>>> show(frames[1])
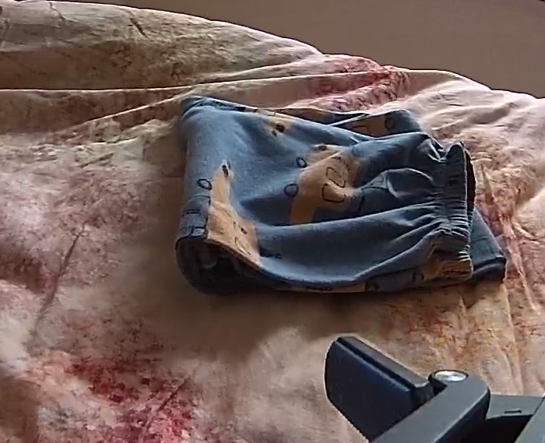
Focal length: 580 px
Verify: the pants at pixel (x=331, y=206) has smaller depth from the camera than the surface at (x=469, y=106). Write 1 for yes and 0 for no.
1

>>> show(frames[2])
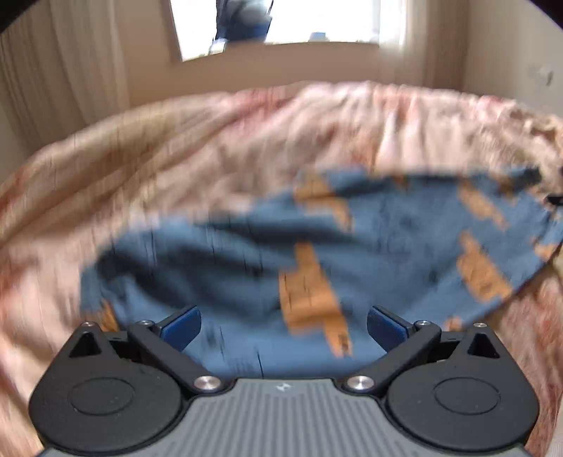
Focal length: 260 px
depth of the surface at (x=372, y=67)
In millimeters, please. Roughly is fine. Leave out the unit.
1331

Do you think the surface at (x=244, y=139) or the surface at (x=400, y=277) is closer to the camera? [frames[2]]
surface at (x=400, y=277)

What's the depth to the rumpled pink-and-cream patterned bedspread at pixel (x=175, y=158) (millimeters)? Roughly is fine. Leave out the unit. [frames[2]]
330

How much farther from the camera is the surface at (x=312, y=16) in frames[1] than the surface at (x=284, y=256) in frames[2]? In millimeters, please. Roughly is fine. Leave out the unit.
1483

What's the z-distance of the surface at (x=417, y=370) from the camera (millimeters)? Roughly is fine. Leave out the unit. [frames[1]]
286

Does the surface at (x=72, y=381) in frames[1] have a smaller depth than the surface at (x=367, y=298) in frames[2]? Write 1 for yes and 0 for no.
0

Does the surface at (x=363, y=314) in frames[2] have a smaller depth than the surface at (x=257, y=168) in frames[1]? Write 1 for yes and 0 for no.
1

